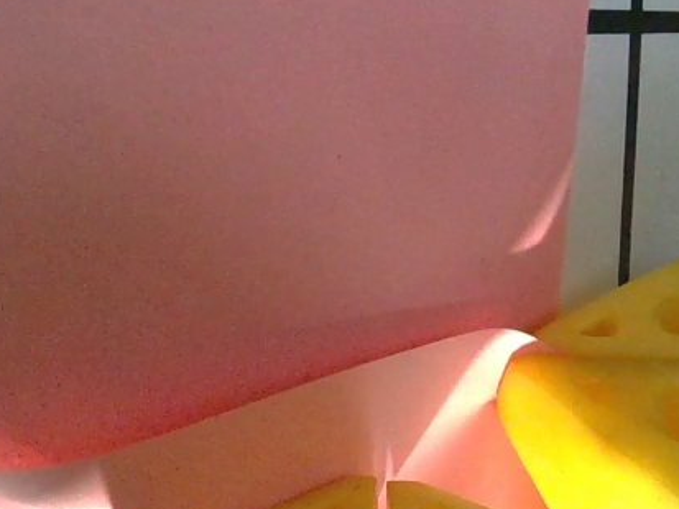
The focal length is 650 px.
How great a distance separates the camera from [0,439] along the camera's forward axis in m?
0.066

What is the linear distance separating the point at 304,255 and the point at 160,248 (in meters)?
0.019

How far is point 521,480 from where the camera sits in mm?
117

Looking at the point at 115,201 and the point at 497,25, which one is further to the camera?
the point at 497,25

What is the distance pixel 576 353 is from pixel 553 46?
0.050 metres

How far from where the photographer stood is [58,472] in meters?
0.069

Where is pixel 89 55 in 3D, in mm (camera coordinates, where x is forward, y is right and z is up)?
(65, -24, 19)

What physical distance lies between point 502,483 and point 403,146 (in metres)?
0.064

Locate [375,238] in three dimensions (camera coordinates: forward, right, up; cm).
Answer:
(9.0, 0.5, 0.2)

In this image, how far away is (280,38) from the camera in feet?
0.250

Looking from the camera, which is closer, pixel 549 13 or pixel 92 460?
pixel 92 460

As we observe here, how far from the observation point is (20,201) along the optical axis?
63 millimetres

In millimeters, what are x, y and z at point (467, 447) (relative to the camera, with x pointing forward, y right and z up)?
(107, 21, -32)

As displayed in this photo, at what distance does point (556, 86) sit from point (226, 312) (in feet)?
0.218

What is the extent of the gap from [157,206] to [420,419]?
52 mm

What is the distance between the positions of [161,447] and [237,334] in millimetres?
16

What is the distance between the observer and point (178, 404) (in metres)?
0.077

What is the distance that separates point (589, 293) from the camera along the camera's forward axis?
0.123 m

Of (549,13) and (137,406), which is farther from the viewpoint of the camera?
(549,13)

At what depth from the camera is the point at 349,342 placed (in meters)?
0.090

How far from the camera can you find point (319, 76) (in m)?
0.080
